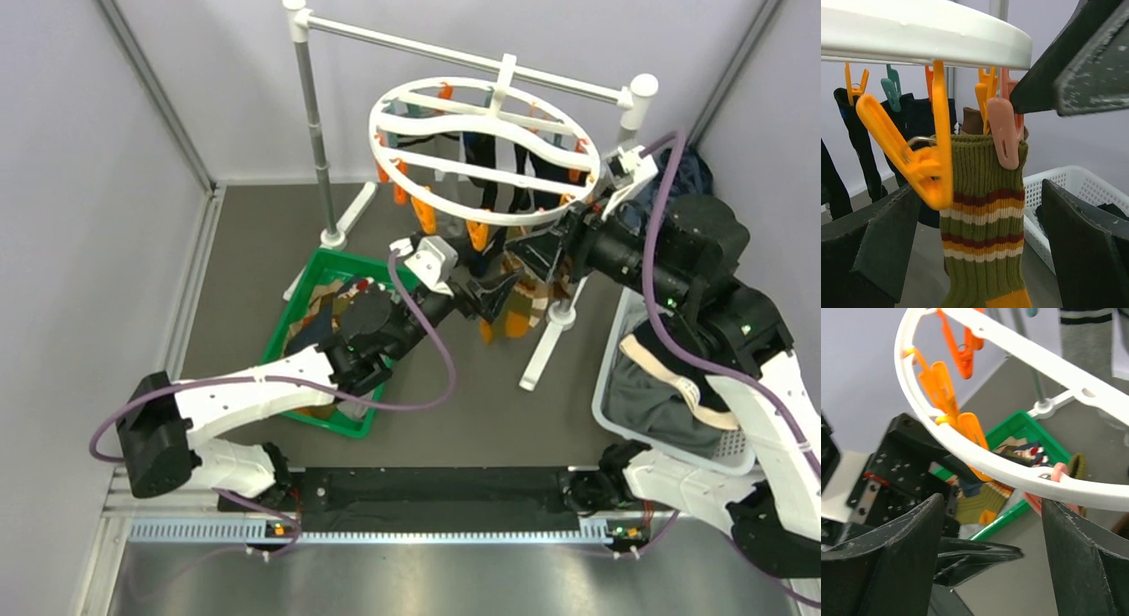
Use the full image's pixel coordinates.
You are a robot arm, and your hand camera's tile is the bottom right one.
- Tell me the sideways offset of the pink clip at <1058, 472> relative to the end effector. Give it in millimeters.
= right by 36
